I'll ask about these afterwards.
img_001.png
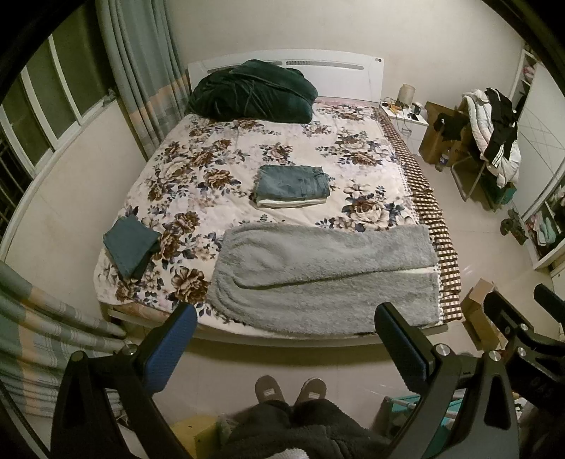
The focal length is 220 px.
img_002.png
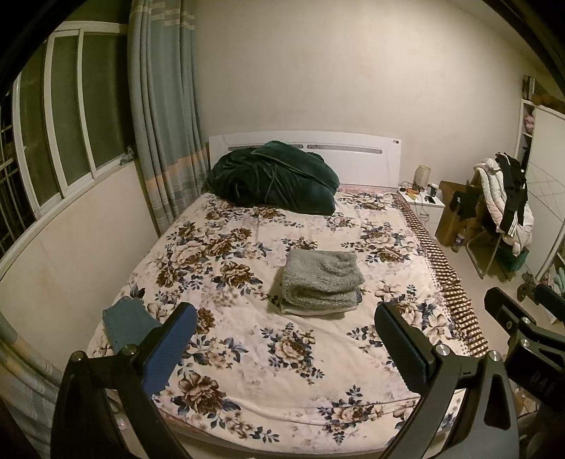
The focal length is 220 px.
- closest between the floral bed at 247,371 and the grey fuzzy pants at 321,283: The floral bed.
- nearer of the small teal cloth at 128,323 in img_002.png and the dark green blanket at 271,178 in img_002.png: The small teal cloth.
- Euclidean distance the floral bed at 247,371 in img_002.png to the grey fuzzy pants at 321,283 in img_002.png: 12.4 inches.
